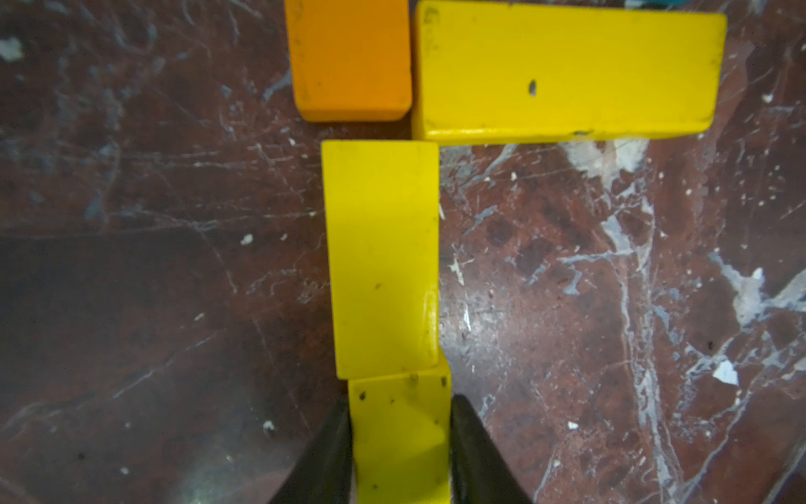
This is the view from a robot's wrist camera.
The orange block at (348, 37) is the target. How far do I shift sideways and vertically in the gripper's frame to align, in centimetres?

1.2 left, 10.0 up

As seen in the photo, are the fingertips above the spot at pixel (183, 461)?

yes

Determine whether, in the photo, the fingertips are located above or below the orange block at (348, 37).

below

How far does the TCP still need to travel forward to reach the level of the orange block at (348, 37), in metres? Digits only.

0.017

